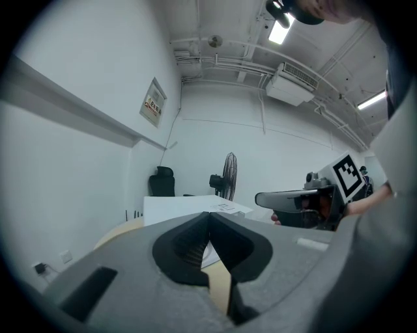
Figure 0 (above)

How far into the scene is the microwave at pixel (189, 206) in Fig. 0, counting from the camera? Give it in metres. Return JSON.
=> {"answer_m": 0.40}
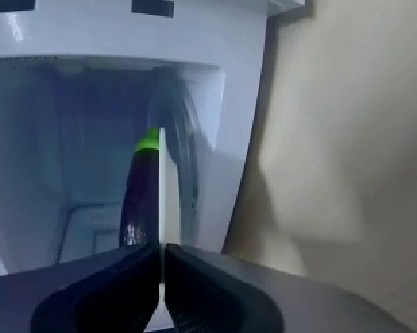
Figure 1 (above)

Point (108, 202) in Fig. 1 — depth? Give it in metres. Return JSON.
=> {"answer_m": 0.42}
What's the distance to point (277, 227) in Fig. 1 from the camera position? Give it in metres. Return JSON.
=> {"answer_m": 0.18}
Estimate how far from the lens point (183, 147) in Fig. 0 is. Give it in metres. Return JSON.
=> {"answer_m": 1.77}
